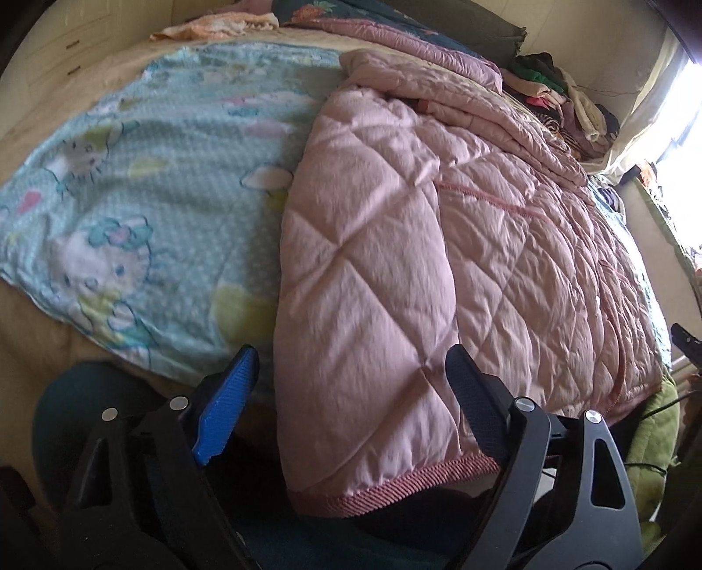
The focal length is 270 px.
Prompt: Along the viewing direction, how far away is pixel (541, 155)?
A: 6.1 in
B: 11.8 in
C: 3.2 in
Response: B

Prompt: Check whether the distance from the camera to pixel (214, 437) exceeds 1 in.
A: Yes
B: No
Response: A

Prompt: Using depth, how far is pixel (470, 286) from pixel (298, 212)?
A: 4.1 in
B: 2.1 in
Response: A

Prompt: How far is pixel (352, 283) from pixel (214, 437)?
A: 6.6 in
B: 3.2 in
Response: B

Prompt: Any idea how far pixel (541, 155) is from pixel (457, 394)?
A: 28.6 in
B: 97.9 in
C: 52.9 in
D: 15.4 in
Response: D

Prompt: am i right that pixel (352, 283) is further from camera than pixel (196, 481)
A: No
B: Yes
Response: B

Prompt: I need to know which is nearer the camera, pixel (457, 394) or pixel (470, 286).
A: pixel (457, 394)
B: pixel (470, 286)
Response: A

